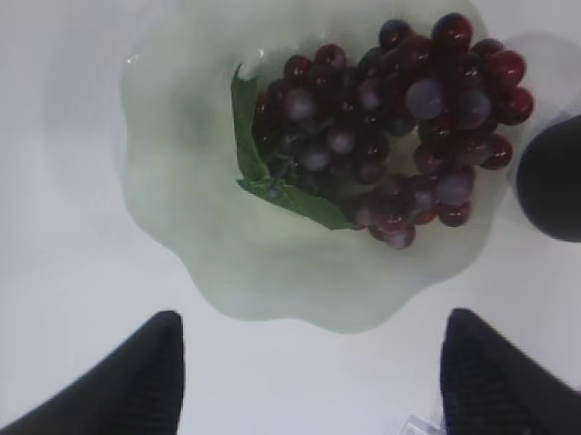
- Say how far pixel <109, 385> is from the green leaf at <271, 173>. Round it.
- 9 in
- Estimate how far from the lens the pale green plate at <205, 178> is. Round it.
- 13 in
- camera to pixel <158, 160> longer than camera to pixel <514, 275>? Write 1 for yes and 0 for no.
- 0
